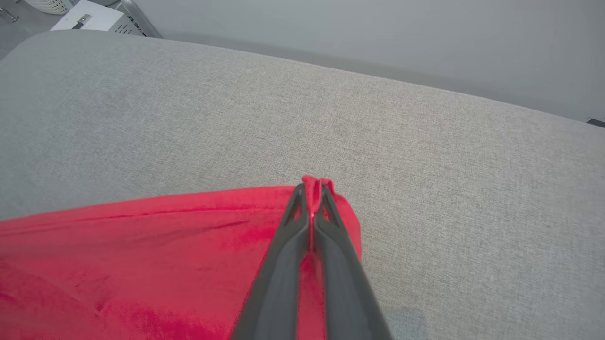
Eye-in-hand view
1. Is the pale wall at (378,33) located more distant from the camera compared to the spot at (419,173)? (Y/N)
Y
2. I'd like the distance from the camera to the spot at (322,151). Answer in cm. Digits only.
24.0
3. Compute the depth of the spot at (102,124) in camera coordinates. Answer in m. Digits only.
0.284
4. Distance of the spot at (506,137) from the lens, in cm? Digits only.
23.4
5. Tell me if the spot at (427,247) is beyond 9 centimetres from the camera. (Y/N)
Y
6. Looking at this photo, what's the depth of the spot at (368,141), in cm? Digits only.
24.1
